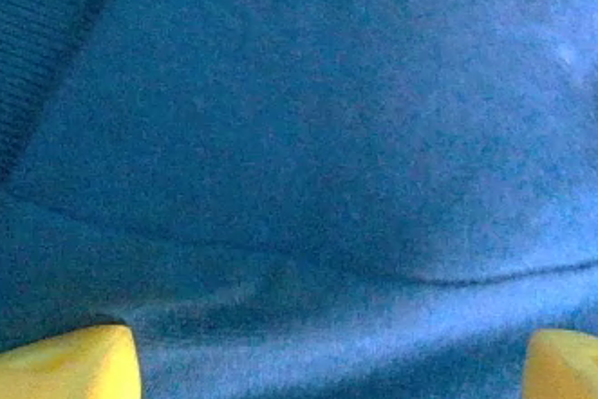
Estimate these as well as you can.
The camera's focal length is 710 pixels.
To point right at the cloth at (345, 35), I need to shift 0.002 m to the right and 0.039 m up.
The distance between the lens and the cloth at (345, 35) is 0.093 m.
